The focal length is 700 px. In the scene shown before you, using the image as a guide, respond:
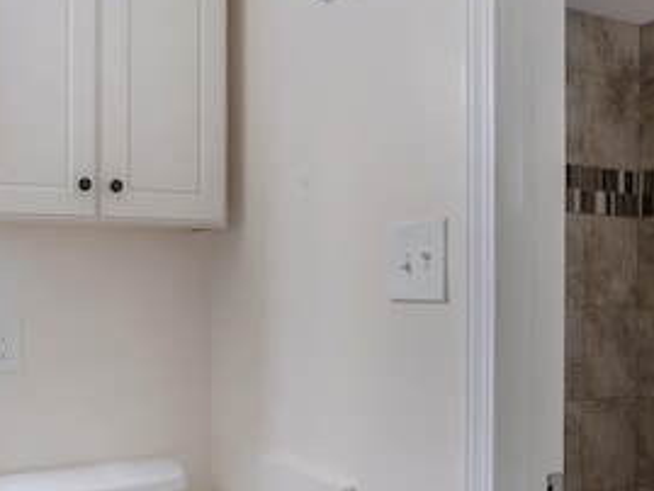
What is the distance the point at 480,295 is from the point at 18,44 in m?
1.10

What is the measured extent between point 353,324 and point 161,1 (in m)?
0.90

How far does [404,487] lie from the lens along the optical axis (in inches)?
49.3

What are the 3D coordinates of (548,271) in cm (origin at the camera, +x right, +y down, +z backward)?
(32, 5, -118)

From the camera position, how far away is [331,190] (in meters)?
1.48

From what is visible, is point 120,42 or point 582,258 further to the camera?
point 582,258

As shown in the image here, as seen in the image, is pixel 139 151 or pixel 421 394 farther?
pixel 139 151

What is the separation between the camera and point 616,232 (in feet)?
9.00

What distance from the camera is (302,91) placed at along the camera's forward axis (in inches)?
62.8

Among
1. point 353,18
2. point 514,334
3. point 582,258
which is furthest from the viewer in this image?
point 582,258

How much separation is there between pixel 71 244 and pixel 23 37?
0.50 metres

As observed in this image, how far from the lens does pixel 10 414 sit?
158cm

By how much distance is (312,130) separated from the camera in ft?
5.10

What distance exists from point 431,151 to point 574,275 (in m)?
1.55

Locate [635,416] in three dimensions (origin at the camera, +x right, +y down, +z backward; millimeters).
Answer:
(1068, 629, -2753)

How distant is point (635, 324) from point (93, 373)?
1.97m

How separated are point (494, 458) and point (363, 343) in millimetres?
359

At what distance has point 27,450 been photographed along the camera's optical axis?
1595 millimetres

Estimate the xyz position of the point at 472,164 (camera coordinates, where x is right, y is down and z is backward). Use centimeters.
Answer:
(21, -12, -116)

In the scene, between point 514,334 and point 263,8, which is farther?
point 263,8

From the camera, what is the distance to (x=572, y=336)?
2611 millimetres

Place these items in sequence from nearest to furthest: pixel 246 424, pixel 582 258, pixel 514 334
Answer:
pixel 514 334 < pixel 246 424 < pixel 582 258

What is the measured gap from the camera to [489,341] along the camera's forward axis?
1116 mm
